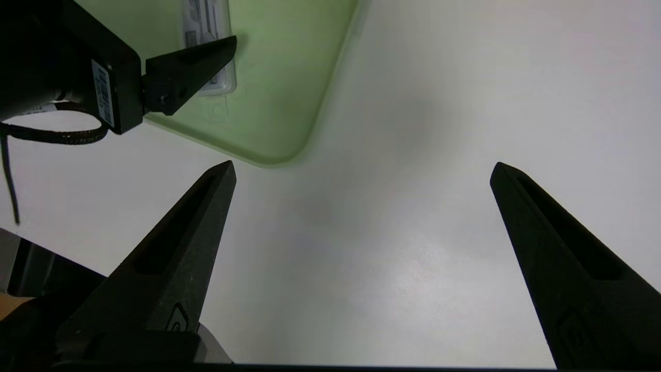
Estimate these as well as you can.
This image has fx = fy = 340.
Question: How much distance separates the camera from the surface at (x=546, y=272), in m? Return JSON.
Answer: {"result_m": 0.085}

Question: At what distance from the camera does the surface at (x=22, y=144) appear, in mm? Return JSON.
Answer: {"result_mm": 287}

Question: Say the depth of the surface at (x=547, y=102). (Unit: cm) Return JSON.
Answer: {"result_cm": 22.1}

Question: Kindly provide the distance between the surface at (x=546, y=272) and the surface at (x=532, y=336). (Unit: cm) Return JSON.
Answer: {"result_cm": 19.1}

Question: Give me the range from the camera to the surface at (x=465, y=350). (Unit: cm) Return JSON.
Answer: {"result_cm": 24.3}

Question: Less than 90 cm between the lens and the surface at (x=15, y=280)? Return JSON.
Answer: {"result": true}

